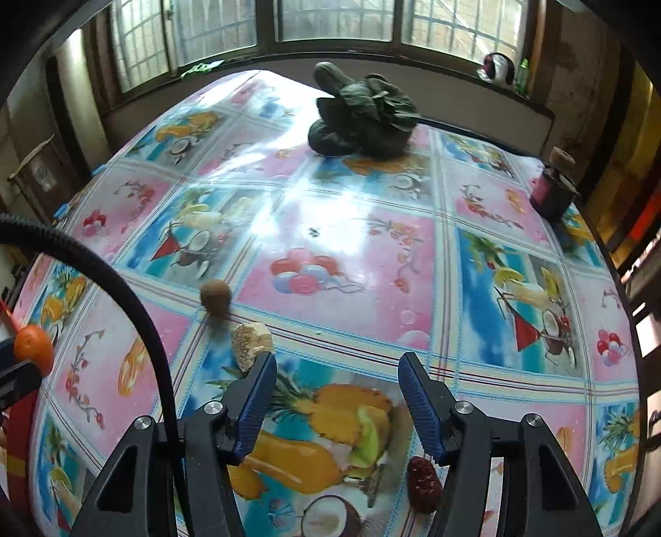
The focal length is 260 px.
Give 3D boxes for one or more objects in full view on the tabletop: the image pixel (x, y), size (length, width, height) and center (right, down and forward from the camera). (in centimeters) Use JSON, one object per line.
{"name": "brown round nut", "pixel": [215, 294], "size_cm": [2.0, 1.5, 2.1], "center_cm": [-7.0, 1.9, 14.9]}

